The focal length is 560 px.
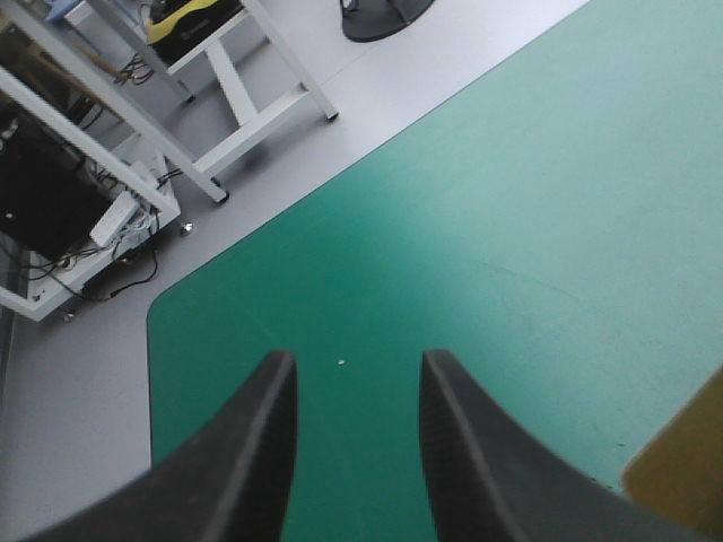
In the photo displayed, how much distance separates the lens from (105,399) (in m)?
2.23

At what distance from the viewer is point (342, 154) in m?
2.35

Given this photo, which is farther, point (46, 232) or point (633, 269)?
point (46, 232)

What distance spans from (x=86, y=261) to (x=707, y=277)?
8.649ft

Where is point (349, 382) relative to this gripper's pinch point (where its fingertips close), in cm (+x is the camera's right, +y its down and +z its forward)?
(-0.9, 9.9, 40.5)

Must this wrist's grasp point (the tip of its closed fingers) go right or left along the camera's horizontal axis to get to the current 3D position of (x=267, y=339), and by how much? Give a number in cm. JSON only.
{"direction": "left", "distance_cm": 10.0}

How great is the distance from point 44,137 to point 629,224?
259.3 cm

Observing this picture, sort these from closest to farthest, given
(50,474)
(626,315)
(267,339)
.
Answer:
(626,315) < (267,339) < (50,474)

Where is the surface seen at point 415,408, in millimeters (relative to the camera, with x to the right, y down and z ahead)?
(49, 141, 477)

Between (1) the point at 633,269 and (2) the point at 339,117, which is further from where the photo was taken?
(2) the point at 339,117

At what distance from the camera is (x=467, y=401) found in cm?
9.3

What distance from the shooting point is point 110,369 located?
91.67 inches

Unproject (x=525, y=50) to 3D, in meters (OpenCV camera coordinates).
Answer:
(0.200, -0.229, 0.667)

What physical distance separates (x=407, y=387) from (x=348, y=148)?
6.322ft

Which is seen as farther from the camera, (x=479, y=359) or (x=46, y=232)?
(x=46, y=232)

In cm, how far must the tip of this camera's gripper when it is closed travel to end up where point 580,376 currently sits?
35.4

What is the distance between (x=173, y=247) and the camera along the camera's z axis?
8.538 feet

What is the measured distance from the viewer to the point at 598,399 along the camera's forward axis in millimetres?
409

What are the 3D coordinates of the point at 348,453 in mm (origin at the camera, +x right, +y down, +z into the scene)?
(-7, 182, 483)

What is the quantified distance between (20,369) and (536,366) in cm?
287.1

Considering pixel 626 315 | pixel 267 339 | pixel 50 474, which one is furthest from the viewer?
pixel 50 474

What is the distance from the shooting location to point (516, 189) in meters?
0.56

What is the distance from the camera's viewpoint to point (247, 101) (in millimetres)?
2780

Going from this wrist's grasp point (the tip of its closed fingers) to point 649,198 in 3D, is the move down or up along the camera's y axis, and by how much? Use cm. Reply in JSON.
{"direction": "up", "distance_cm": 7.0}

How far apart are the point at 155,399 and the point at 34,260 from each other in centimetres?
252.5

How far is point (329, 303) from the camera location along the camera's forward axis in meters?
0.60

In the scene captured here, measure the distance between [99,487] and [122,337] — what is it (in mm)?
638
